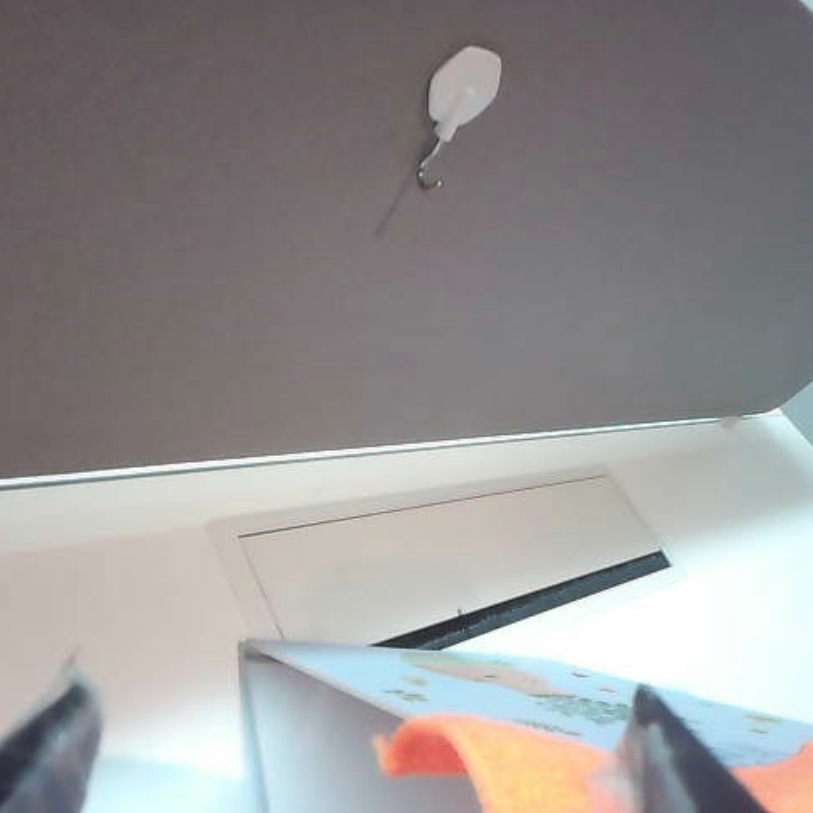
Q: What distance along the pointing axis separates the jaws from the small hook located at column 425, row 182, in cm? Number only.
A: 25.3
